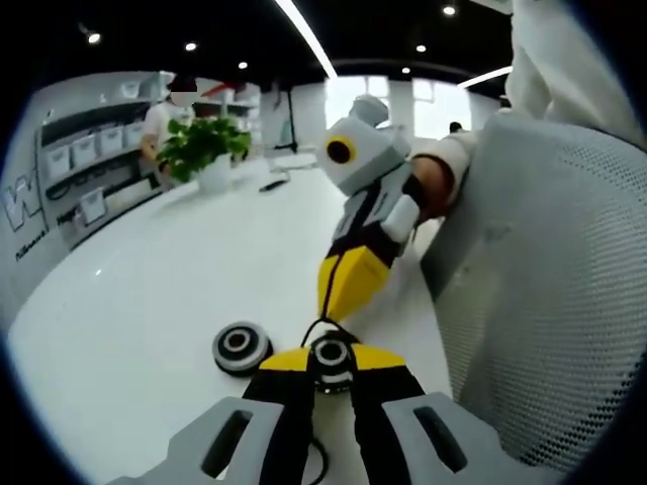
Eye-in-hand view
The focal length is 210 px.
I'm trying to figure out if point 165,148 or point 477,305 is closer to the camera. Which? Point 477,305
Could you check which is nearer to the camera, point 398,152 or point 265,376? Point 265,376
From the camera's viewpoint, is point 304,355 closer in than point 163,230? Yes
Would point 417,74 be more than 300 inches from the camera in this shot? No
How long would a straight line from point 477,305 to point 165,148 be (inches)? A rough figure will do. 34 inches
